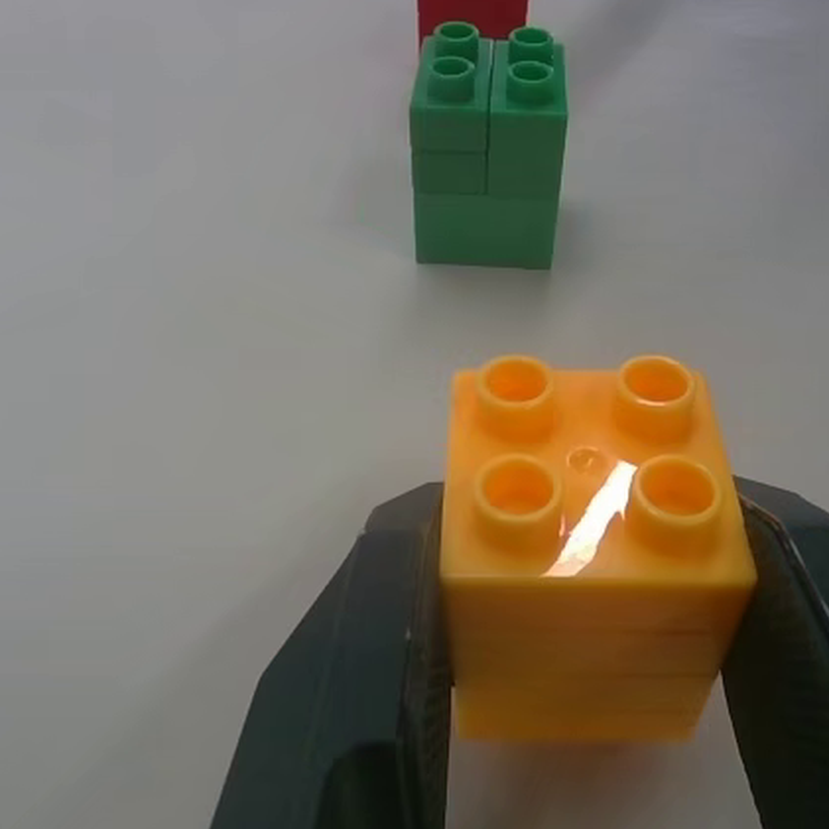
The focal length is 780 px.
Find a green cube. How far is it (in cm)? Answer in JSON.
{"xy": [526, 79], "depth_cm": 15.7}
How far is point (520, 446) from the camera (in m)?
0.087
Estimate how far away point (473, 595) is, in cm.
7.6
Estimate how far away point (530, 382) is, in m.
0.092
